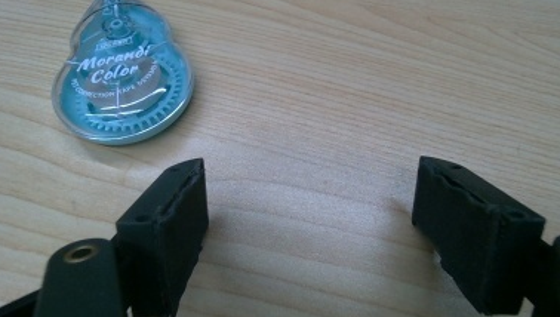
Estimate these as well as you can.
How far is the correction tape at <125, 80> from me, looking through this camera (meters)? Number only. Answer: 0.117
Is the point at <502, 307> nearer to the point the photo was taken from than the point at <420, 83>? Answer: Yep.
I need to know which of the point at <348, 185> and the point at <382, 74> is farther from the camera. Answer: point at <382, 74>
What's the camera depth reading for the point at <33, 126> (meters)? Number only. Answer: 0.127
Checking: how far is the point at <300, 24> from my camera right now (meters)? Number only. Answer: 0.156
